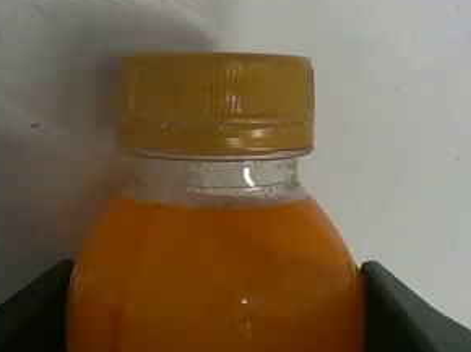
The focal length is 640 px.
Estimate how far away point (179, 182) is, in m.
0.12
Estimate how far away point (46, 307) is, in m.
0.11
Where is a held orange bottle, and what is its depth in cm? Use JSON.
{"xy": [215, 346], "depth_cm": 10.1}
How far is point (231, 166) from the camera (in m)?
0.11
